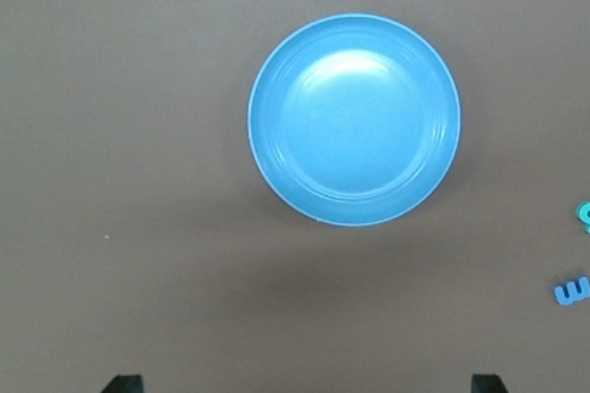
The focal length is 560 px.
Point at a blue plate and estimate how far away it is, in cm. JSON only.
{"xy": [355, 107], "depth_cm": 53.0}
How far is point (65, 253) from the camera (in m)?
0.55
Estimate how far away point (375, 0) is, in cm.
52.0
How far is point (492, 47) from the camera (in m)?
0.53
